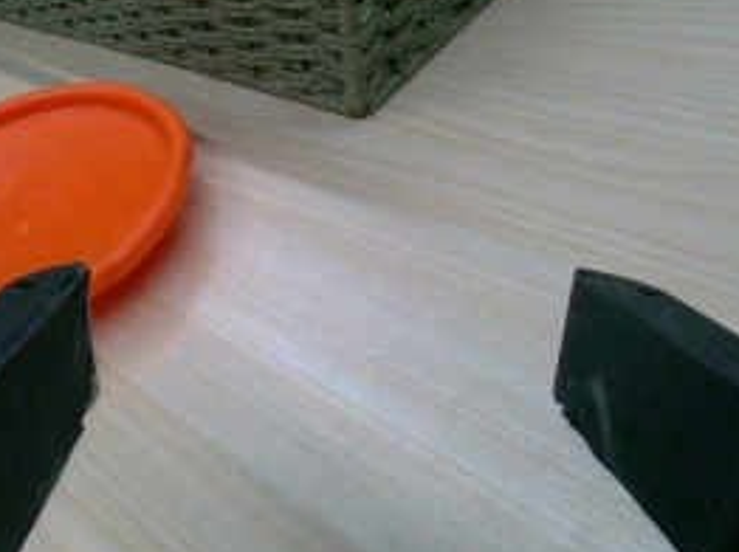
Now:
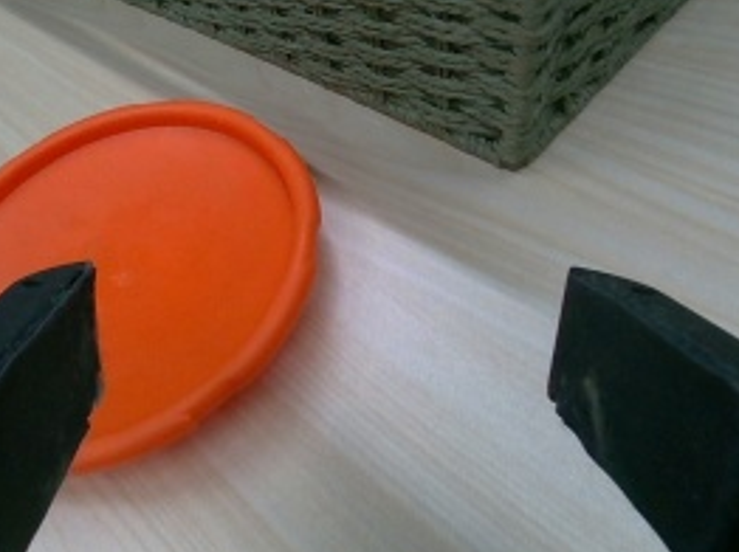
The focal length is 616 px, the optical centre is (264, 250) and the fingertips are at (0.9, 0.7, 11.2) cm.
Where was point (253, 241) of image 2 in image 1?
[139, 183]
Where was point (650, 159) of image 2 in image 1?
[467, 101]
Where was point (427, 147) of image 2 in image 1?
[291, 110]
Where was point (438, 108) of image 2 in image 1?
[295, 72]
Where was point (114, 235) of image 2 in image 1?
[19, 196]
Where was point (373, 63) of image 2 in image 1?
[242, 43]
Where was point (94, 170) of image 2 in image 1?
[1, 148]
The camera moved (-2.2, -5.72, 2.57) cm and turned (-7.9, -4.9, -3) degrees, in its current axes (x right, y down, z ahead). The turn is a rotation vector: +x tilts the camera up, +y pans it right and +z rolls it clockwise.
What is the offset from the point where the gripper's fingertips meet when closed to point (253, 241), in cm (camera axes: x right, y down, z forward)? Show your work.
In image 1: (139, 183)
Lens distortion: small
Corrected for the turn = (139, 183) rotated by (7.9, 4.9, 3) degrees = (197, 91)
Parallax in y = 91 − 241 = -150 px
Pixels from centre = 91 − 250 = -159 px
Depth = (focal length × move down − pixels from centre × move ahead) / parallax = (616 × (-5.72) − (-159) × 2.57) / (-150) = (-3523.52 − (-408.63)) / (-150) = -3114.89 / (-150) = 20.8 cm
Right of the camera = (x − centre x) × depth / focal length = (253 − 264) × 20.8 / 616 = -0.4 cm
Down from the camera = (y − centre y) × depth / focal length = (241 − 250) × 20.8 / 616 = -0.3 cm
Offset = (right, down, depth) − fingertips = (-0.4, -0.3, 20.8) − (0.9, 0.7, 11.2) = (-1.3, -1.0, 9.6) cm
Between the fingers? no
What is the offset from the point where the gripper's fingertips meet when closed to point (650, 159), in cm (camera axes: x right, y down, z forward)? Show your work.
In image 1: (467, 101)
Lens distortion: small
Corrected for the turn = (467, 101) rotated by (7.9, 4.9, 3) degrees = (548, 14)
Parallax in y = 14 − 159 = -145 px
Pixels from centre = 14 − 250 = -236 px
Depth = (focal length × move down − pixels from centre × move ahead) / parallax = (616 × (-5.72) − (-236) × 2.57) / (-145) = (-3523.52 − (-606.52)) / (-145) = -2917 / (-145) = 20.1 cm
Right of the camera = (x − centre x) × depth / focal length = (650 − 264) × 20.1 / 616 = 12.6 cm
Down from the camera = (y − centre y) × depth / focal length = (159 − 250) × 20.1 / 616 = -3.0 cm
Offset = (right, down, depth) − fingertips = (12.6, -3.0, 20.1) − (0.9, 0.7, 11.2) = (11.7, -3.7, 8.9) cm
Between the fingers? no
